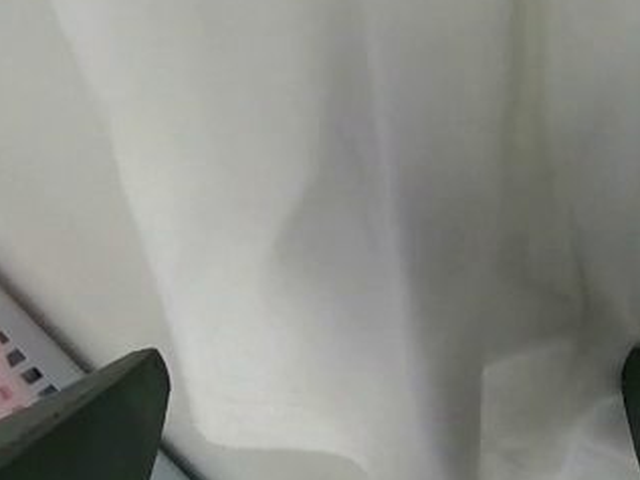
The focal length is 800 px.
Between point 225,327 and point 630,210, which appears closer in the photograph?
point 630,210

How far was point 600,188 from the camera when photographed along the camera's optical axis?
0.406 ft

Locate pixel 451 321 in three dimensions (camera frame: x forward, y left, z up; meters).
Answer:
(0.156, -0.026, -0.016)

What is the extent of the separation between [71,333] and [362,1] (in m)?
0.242

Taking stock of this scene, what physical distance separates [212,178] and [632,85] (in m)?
0.108

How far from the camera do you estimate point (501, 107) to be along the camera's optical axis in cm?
12.5

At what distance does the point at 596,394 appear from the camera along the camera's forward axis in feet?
0.489

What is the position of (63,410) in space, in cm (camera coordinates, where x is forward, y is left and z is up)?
(11.3, 3.5, -2.4)

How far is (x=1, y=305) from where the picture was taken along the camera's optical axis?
13.49 inches

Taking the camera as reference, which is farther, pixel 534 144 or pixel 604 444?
pixel 604 444

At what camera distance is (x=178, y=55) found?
0.177 meters

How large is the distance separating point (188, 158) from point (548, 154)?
0.313 ft

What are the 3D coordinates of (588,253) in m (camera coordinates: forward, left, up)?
(0.133, -0.046, -0.002)

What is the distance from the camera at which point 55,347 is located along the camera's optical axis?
0.341 meters

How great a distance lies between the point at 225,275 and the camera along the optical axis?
0.210m

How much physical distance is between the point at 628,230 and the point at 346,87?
2.18 inches

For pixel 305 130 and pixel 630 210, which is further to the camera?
pixel 305 130

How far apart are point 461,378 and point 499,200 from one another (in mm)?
46

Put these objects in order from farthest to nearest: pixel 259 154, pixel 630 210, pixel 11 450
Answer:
pixel 259 154
pixel 630 210
pixel 11 450

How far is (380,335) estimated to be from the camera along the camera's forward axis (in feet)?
0.583

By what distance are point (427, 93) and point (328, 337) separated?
0.082m

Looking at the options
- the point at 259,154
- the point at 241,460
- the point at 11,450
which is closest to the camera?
the point at 11,450

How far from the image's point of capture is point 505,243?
0.141 metres
